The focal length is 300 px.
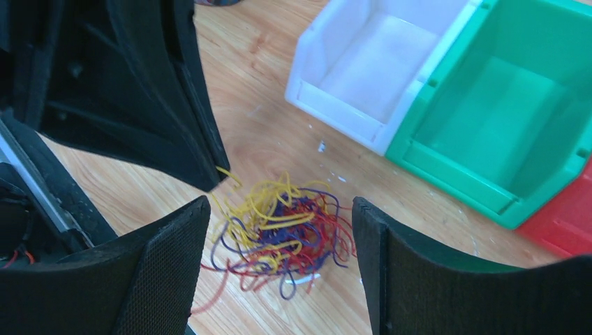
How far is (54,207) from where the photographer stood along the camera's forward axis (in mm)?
374

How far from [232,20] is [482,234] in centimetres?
39.2

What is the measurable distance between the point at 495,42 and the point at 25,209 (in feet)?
1.836

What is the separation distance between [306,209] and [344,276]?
0.242 feet

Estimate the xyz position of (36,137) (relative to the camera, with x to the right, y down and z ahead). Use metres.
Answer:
(-0.361, -0.041, 0.418)

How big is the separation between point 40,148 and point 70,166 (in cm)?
7.5

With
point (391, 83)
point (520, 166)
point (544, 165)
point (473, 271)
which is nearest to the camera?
point (473, 271)

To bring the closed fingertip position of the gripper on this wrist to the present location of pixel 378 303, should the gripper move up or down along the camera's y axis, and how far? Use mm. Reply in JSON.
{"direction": "down", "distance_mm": 28}

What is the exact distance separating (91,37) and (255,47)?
1.019 feet

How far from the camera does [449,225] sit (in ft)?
0.925

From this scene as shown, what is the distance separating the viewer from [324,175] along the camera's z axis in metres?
0.319

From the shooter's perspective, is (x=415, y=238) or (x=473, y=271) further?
(x=415, y=238)

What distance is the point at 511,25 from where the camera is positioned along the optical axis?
280 mm

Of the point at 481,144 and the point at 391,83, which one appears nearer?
the point at 481,144

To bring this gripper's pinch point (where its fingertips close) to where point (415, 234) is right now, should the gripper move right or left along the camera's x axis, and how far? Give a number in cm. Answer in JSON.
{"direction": "right", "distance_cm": 4.5}

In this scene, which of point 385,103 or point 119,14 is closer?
point 119,14

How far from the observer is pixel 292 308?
0.931 feet

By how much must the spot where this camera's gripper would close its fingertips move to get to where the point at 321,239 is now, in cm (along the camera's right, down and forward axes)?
(3.3, 4.9, 13.4)

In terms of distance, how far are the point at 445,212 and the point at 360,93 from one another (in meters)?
0.154

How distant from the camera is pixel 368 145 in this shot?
28.8cm

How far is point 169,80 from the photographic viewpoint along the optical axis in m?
0.111

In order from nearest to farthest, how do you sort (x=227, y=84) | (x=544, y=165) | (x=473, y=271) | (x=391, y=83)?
1. (x=473, y=271)
2. (x=544, y=165)
3. (x=391, y=83)
4. (x=227, y=84)

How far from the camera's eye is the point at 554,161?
0.226 m

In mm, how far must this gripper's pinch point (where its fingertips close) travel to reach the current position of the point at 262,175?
185

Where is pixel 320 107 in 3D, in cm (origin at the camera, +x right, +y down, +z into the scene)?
(2.8, -5.8, 30.2)

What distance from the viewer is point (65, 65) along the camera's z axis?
99 millimetres

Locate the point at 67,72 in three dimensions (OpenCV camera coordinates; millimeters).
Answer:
(-78, -32, 103)
